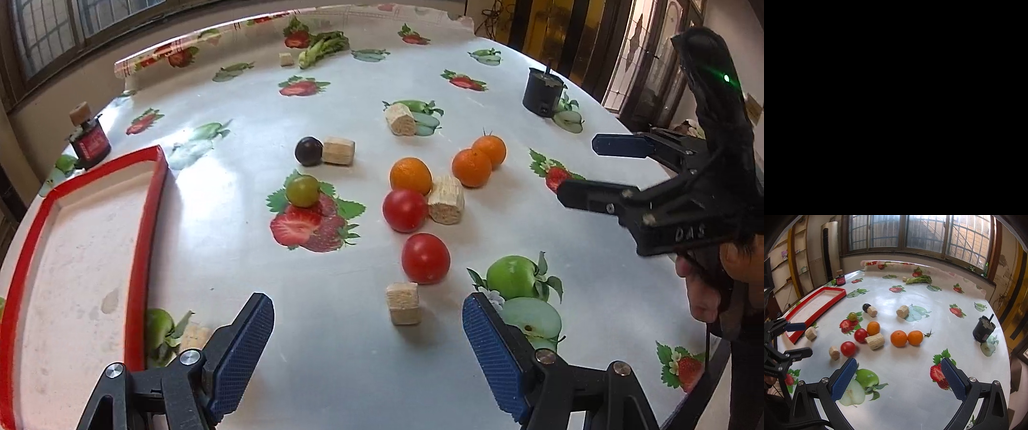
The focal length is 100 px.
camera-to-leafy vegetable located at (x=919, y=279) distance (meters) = 0.484
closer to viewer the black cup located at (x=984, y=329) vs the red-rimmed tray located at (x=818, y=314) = black cup
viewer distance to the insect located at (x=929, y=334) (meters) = 0.253
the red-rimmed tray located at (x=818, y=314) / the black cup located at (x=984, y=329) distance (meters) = 0.518
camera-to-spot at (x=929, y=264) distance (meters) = 1.078
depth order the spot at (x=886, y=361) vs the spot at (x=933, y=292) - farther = spot at (x=933, y=292)
